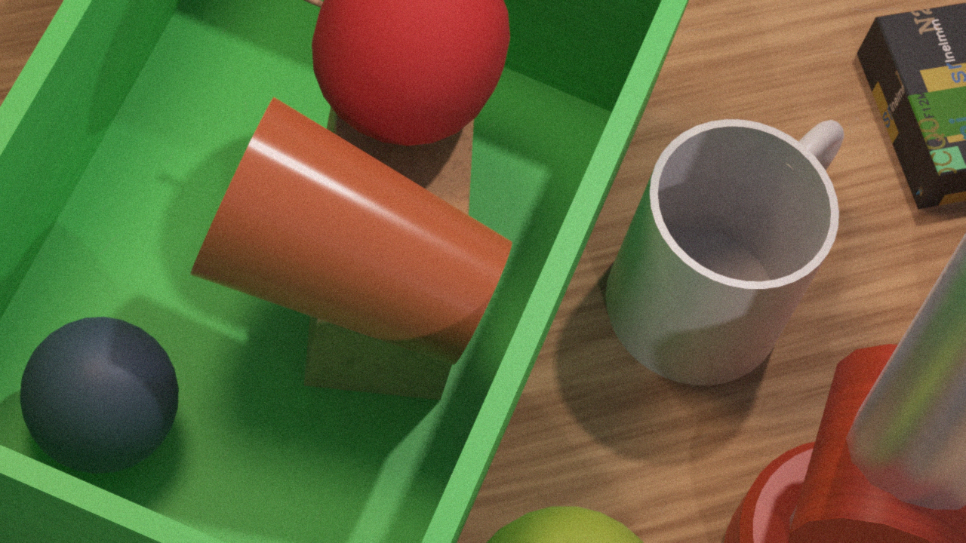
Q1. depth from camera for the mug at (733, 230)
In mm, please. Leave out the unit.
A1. 1000

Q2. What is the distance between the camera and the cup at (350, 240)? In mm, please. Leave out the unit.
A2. 849

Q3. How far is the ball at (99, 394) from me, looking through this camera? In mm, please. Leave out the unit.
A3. 875

